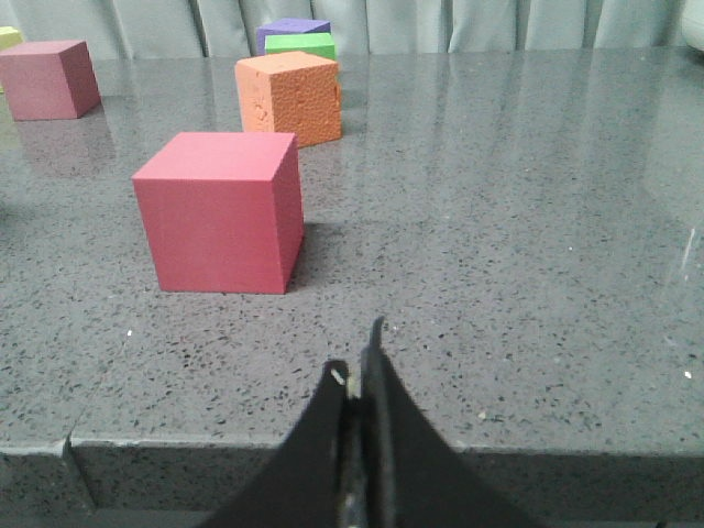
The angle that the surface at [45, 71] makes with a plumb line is 2 deg.
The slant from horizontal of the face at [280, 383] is 0 deg.
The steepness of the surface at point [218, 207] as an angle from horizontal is 89 deg.
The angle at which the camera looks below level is 33 deg.
